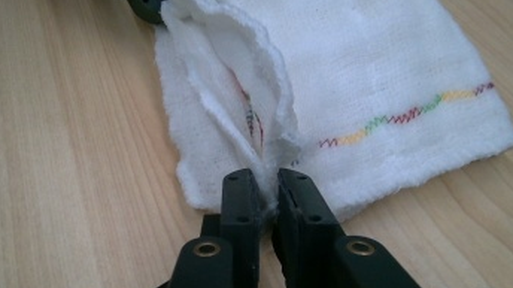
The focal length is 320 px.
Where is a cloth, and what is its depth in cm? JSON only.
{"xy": [331, 87], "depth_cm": 12.0}
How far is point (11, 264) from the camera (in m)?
0.119
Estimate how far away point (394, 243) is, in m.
0.128
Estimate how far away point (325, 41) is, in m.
0.132
